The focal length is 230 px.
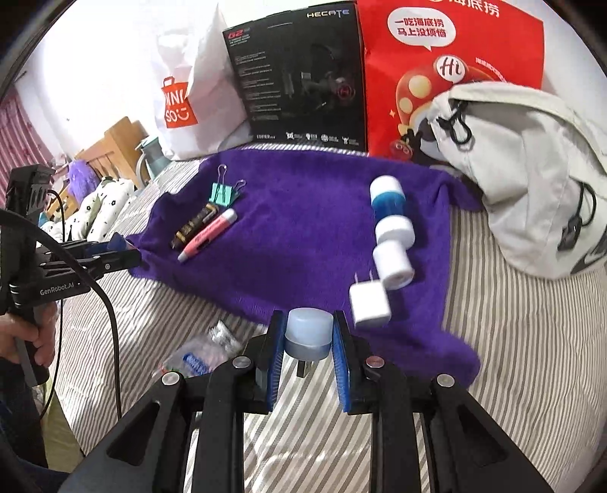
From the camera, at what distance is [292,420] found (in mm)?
147

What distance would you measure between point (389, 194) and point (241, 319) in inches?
7.18

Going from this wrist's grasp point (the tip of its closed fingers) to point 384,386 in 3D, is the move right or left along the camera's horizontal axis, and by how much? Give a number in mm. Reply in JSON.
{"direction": "right", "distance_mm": 24}

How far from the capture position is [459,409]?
52 mm

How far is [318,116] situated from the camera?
30.7cm

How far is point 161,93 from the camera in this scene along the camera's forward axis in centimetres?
29.0

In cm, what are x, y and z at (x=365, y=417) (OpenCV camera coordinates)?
(4.2, 11.9, 14.0)

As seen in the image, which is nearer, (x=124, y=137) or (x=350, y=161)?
(x=350, y=161)

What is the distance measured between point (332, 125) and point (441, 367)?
0.335m

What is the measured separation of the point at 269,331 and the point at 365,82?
0.309 metres

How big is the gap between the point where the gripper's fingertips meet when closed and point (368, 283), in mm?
64

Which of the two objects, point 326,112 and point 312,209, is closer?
point 312,209

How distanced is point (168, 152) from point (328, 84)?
1.222 feet

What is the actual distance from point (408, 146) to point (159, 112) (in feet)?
1.519

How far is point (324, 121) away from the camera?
311mm

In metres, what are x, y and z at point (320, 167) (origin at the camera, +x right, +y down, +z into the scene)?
(0.015, -0.116, 0.281)

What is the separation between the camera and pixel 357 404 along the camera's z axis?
0.065m

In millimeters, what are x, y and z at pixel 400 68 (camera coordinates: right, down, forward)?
(104, -216, 184)

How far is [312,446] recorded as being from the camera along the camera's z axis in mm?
132

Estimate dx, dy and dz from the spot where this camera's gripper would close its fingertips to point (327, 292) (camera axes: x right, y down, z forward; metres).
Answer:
(0.015, -0.007, 0.072)

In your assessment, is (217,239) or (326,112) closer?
(217,239)

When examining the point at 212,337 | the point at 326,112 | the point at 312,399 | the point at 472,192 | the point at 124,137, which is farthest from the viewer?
the point at 124,137

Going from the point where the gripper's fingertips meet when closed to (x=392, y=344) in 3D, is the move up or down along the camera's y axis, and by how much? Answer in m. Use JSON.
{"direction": "down", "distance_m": 0.019}

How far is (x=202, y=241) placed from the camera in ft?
0.823

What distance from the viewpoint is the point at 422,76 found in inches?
6.98

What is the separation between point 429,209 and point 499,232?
8.5 centimetres

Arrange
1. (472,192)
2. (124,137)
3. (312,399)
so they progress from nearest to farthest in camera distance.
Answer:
(312,399) < (472,192) < (124,137)
